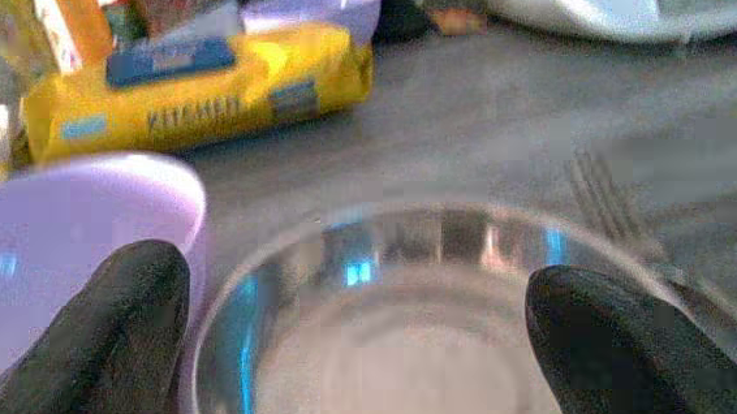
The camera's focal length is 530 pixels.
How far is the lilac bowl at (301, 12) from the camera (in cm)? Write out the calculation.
Physical span ≈ 12.8 cm
Edges: (242, 12), (379, 12)
Span in the image = 379 - 242 = 137 px
Distance = focal length × physical span / span in the image = 530 × 12.8 / 137 = 49.5 cm
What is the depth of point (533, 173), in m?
0.280
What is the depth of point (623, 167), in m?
0.271
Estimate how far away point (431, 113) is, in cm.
36.8
